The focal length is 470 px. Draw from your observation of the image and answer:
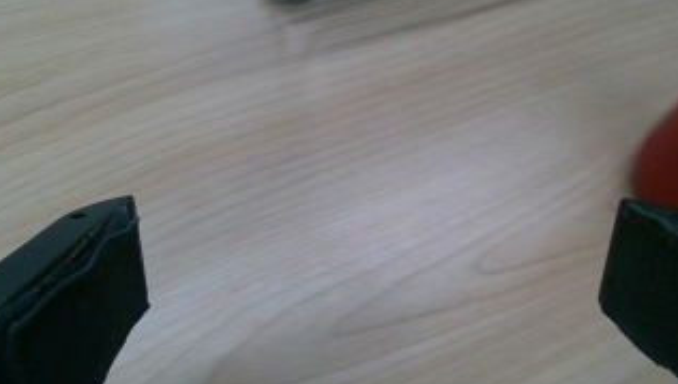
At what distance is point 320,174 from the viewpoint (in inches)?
6.50

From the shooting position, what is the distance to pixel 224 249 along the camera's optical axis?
14.8 centimetres

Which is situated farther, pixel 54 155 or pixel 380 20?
pixel 380 20

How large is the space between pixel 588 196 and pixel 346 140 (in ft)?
0.295

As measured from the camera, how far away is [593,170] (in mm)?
176

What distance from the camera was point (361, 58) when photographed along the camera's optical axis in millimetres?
195

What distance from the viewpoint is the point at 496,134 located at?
18.1cm

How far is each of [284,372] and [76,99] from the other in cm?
12.7

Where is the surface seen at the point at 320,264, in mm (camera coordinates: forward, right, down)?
(148, -6, 23)

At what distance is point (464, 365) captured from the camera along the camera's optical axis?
0.135 m

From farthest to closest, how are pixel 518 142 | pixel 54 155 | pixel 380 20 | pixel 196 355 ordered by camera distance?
pixel 380 20 > pixel 518 142 > pixel 54 155 > pixel 196 355

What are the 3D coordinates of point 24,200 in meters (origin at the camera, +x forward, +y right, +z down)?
(0.150, -0.104, 0.003)

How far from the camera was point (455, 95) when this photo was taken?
0.622 ft

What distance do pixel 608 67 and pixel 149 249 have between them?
20.0cm

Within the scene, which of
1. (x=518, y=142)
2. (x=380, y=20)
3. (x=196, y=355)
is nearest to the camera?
(x=196, y=355)

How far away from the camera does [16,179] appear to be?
0.154 meters

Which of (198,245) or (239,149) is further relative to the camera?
(239,149)

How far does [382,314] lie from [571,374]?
5.7 centimetres

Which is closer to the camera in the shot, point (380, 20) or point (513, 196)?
point (513, 196)

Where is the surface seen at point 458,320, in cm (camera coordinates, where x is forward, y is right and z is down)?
(14.2, 3.6, 3.9)

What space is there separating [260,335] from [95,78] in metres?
0.120

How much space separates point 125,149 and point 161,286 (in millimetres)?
55

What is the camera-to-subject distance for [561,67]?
0.665 ft
